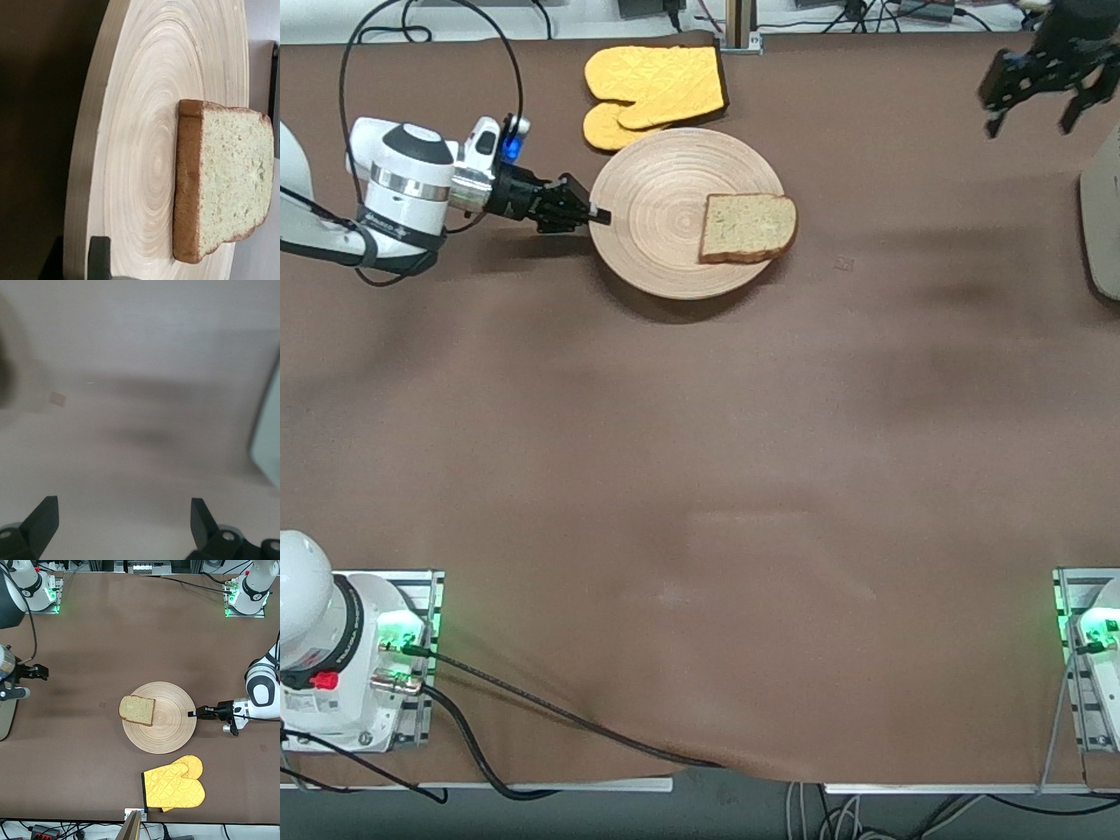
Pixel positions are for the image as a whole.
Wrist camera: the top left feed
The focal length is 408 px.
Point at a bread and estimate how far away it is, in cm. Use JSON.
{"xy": [230, 176], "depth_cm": 31.9}
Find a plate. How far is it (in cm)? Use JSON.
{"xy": [176, 50], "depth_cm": 27.0}
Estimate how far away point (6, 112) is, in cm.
17.7
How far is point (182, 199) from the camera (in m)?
0.289
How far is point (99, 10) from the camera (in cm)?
23.7
